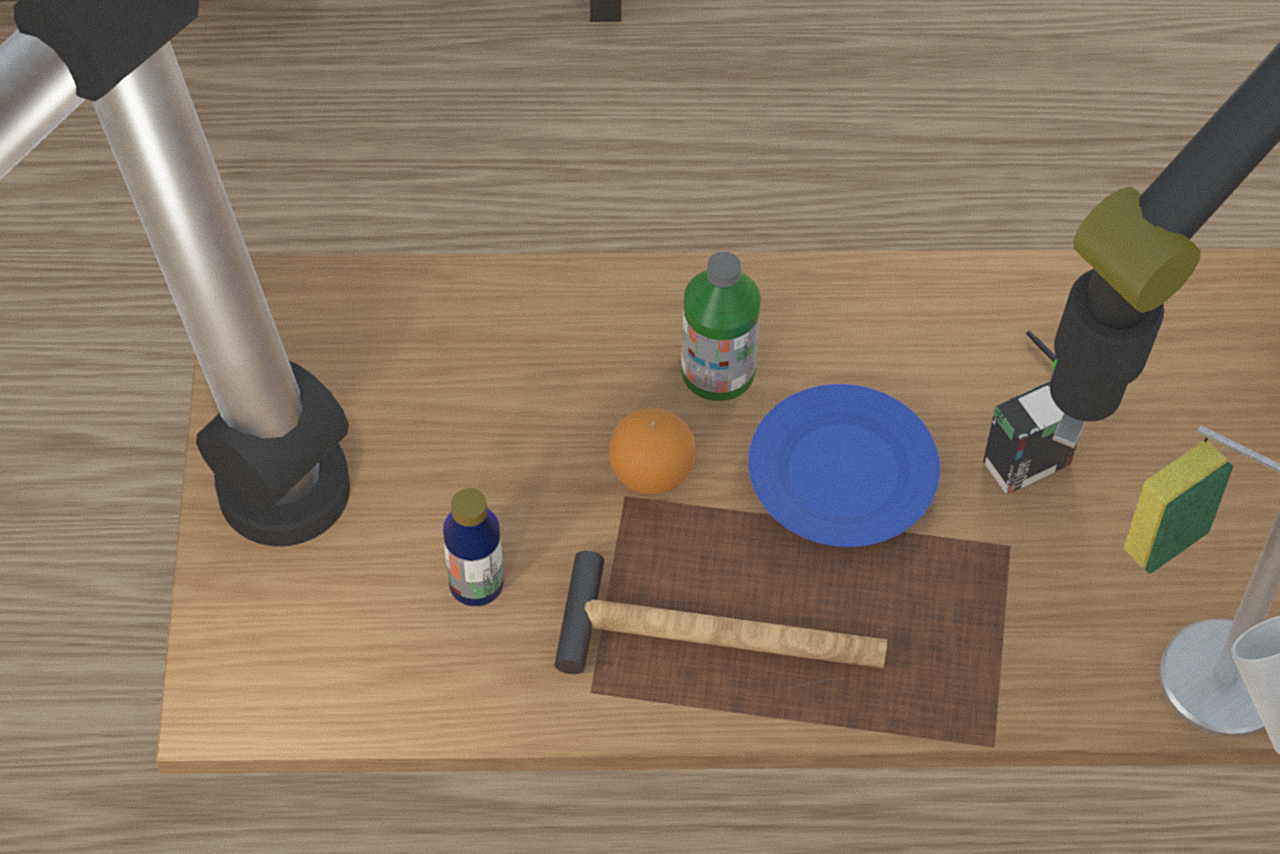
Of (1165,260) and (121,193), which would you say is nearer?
(1165,260)

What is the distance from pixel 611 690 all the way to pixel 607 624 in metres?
0.058

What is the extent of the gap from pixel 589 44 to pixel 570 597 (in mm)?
1649

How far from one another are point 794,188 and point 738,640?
1.471m

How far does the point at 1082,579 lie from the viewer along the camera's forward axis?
2326mm

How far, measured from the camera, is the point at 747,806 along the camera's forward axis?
313.0 cm

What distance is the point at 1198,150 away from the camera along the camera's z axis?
6.188ft

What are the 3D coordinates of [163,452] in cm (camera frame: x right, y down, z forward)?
(-62.0, 3.3, 339.5)

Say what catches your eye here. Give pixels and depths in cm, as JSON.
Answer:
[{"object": "box", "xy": [1024, 439], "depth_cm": 229.9}, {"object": "hammer", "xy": [690, 627], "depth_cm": 227.0}]

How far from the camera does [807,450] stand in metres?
2.393

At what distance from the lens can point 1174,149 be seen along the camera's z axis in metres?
3.681

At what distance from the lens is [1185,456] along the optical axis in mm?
2000

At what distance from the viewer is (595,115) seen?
370.7cm

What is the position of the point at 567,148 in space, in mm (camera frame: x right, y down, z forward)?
(-102, -392, 3674)

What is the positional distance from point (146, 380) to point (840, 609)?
56.48 inches

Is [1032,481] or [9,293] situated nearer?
[1032,481]

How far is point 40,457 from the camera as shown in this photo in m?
3.390

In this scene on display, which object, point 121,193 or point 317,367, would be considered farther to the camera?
point 121,193
